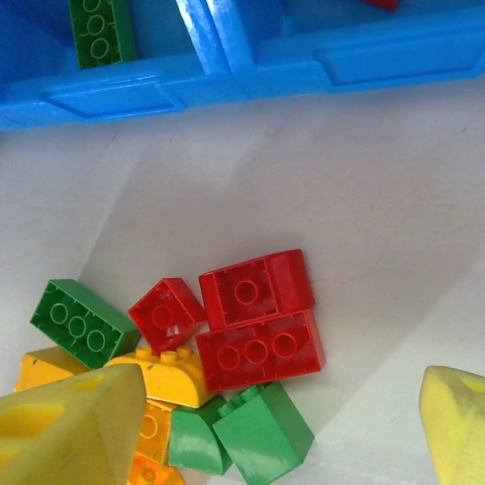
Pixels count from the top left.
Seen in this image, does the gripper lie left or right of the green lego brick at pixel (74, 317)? right
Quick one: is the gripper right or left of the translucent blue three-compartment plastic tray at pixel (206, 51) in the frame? right
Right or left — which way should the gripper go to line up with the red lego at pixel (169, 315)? left
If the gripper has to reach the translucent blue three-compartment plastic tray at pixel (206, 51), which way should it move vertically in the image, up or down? up
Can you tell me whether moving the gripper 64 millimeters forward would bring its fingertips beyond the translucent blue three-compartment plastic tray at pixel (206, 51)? no
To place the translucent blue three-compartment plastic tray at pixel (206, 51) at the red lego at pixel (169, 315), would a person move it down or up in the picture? down
